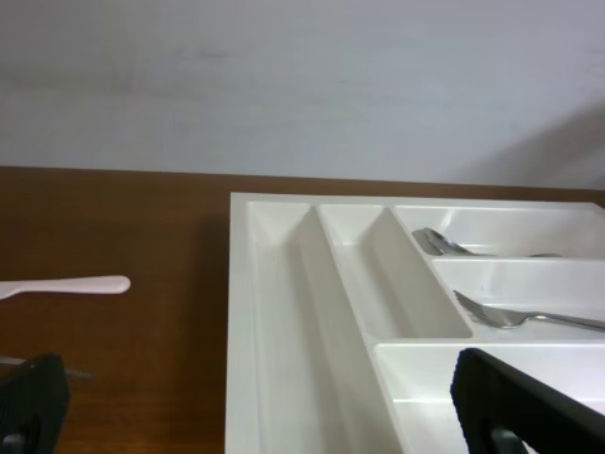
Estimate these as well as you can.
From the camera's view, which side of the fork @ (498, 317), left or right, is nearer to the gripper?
left
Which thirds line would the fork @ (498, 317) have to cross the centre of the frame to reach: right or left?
left
